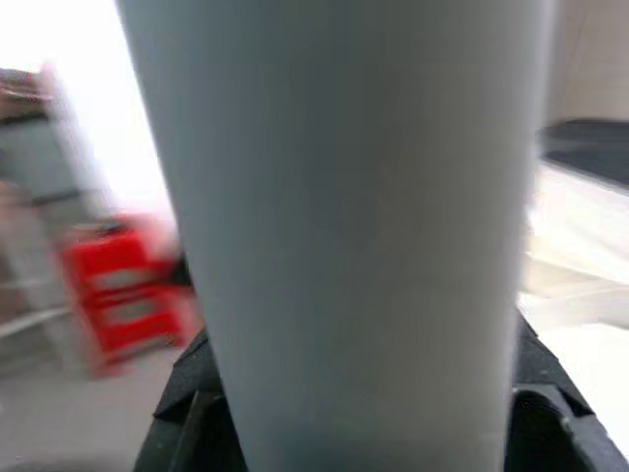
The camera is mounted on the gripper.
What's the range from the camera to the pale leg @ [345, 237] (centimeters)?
Approximately 4.9 centimeters
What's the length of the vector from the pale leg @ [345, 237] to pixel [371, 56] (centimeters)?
Approximately 2.1 centimeters
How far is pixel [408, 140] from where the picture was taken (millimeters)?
Approximately 46 millimeters
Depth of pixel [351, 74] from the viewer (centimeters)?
Approximately 4.4 centimeters
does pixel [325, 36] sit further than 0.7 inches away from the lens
Yes
